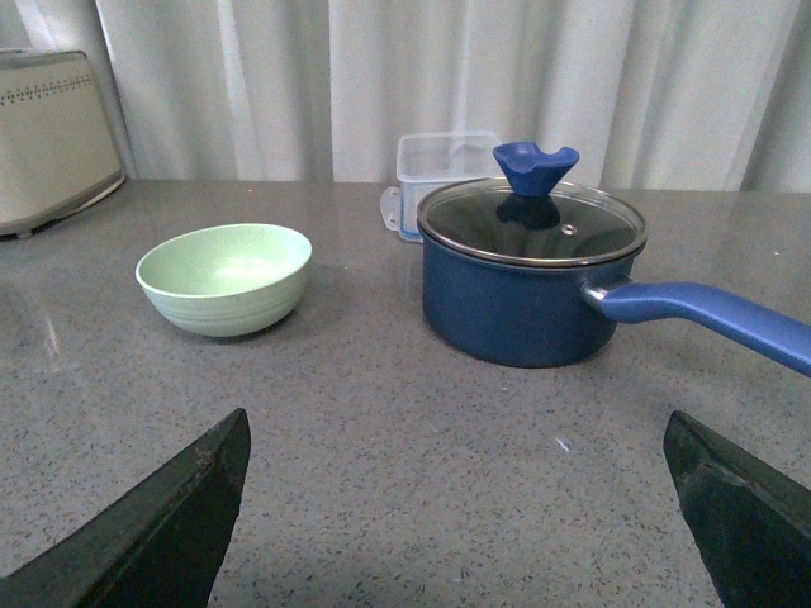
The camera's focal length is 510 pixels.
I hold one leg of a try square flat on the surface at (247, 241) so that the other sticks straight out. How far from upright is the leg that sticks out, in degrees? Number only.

71

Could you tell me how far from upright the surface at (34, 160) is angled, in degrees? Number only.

1

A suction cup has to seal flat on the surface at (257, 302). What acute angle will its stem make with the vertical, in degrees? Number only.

73

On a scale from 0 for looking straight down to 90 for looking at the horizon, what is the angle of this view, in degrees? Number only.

60

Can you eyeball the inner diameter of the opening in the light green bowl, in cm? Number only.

12.3

